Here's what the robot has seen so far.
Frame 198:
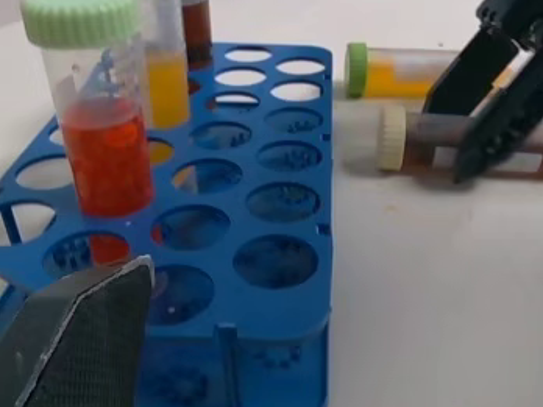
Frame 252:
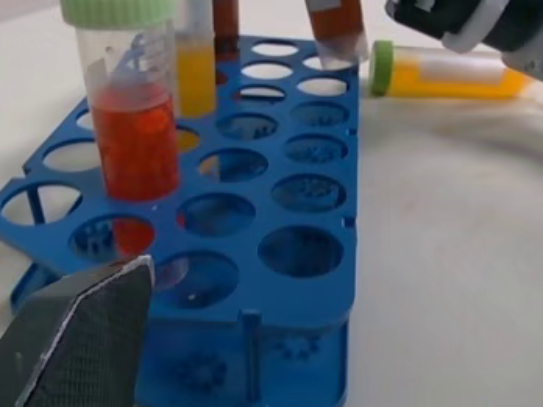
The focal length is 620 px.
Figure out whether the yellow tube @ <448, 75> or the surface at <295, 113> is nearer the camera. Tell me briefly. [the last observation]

That would be the surface at <295, 113>.

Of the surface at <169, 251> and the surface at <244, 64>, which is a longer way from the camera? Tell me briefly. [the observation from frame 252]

My answer is the surface at <244, 64>.

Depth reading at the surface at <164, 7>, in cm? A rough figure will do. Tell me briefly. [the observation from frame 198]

Depth: 25 cm.

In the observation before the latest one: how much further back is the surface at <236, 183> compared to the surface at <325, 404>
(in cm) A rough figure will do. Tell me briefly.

Around 6 cm, I think.

